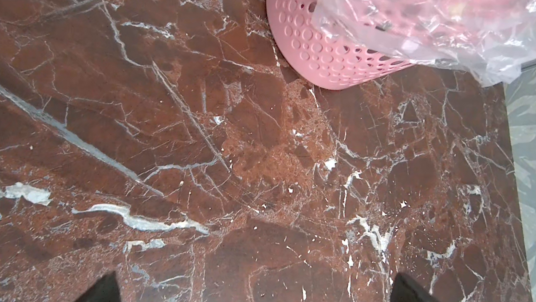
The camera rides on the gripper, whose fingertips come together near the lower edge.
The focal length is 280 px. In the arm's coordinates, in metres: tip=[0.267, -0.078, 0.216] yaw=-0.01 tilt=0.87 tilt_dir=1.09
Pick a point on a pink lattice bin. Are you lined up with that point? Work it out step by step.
Pink lattice bin: pixel (336, 64)
Where the gripper would land, going straight down: (147, 245)
Gap right in the picture ≈ 0.186 m
Gap up in the picture ≈ 0.187 m
Picture right, in the arm's axes = (cos(yaw), sin(yaw)) = (cos(-0.01), sin(-0.01)) = (1.000, -0.010)
Picture up, in the arm's axes = (-sin(yaw), cos(yaw)) = (0.010, 1.000)
Move = gap right × picture right + gap up × picture up = 0.186 × (1.000, -0.010) + 0.187 × (0.010, 1.000) = (0.188, 0.185) m
Target = tip + move = (0.267, -0.078) + (0.188, 0.185) = (0.455, 0.107) m
Distance to move = √(0.188² + 0.185²) = 0.264 m
Lined up (within 0.02 m)? 0.264 ≥ 0.02, so no
